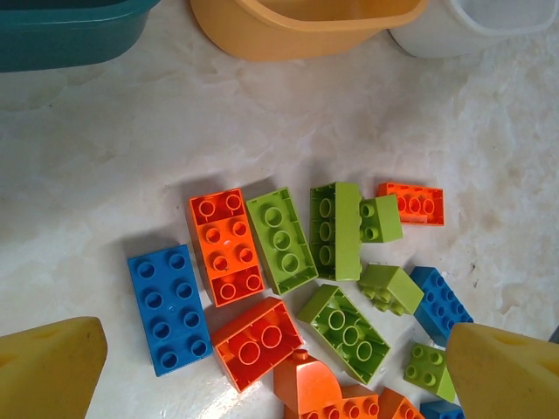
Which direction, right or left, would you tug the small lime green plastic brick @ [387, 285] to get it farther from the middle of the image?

right

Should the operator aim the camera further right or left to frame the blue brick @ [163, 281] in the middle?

left

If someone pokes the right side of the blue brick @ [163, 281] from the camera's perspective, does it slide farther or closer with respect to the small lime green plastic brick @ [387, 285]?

farther

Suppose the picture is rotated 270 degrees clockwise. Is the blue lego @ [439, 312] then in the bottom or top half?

top

